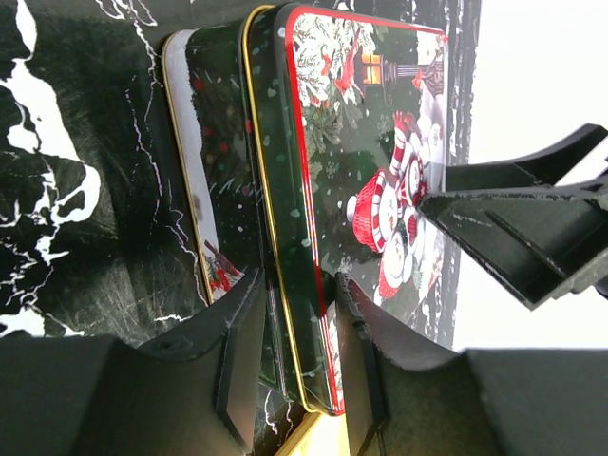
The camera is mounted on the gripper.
Depth reading at the spot at pixel column 389, row 395, in cm? Just the number.
5
Would you say the spot at pixel column 180, row 223 is behind the spot at pixel column 238, row 94, depth-wise, from the camera's view? (Y/N)
Y
What depth does the camera see the spot at pixel column 386, row 339 at, in cm? Just the number.
8
